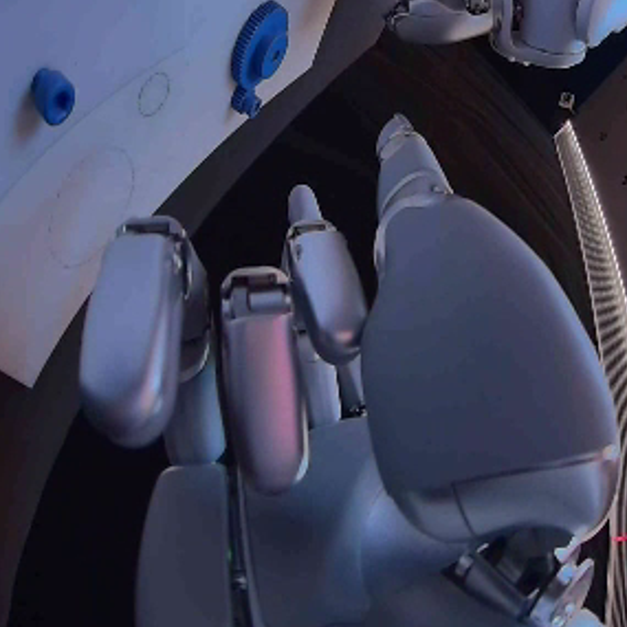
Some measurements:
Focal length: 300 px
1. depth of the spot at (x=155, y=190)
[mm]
Seen from the camera, the spot at (x=155, y=190) lies at a depth of 196 mm.
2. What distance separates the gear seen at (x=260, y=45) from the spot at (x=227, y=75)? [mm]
In the real scene, the gear seen at (x=260, y=45) and the spot at (x=227, y=75) are separated by 31 mm, point to point.
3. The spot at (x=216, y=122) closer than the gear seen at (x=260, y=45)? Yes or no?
no
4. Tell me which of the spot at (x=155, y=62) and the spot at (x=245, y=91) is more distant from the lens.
Of the spot at (x=155, y=62) and the spot at (x=245, y=91), the one with the larger depth is the spot at (x=245, y=91).
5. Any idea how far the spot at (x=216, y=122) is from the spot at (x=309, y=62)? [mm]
A straight line from the spot at (x=216, y=122) to the spot at (x=309, y=62) would be 176 mm long.
